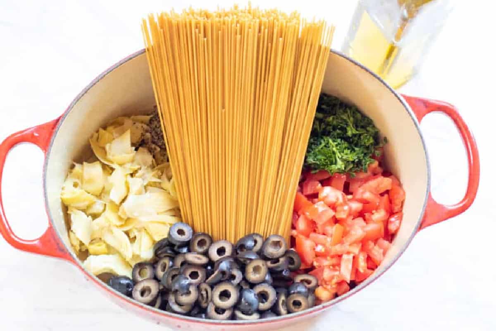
Estimate the pot rim's real width, not how big it looks in the image. Report lengths in cm. Round it. Leave out the unit.
25
I'd like to know the distance between the chopped tomato @ (305, 249) and the pot handle @ (472, 158). Report lengths in cm. Round it. Leave out the unit.
14
Next: overall length of the chopped tomato @ (305, 249). Report lengths in cm. Round it. Leave out the unit.
2
